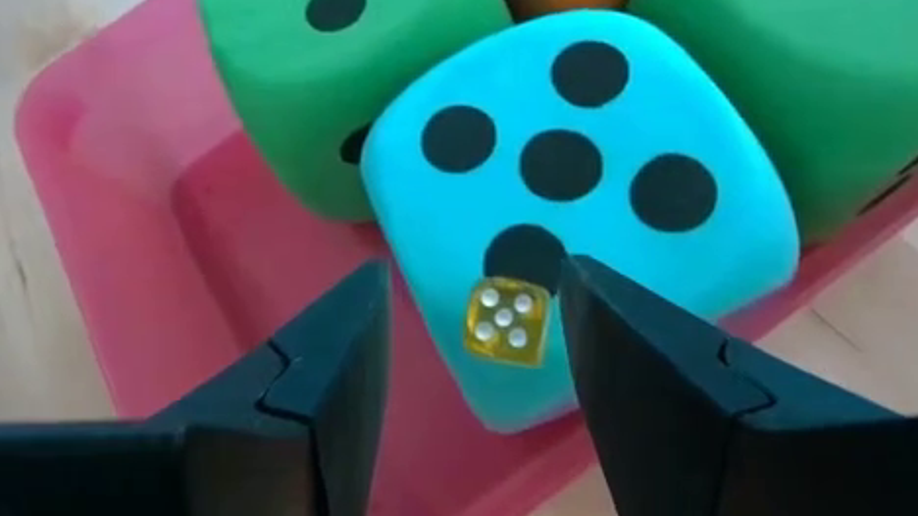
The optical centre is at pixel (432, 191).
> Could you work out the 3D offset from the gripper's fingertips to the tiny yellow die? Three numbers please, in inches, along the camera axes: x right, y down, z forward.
[0.2, 0.2, 0.5]
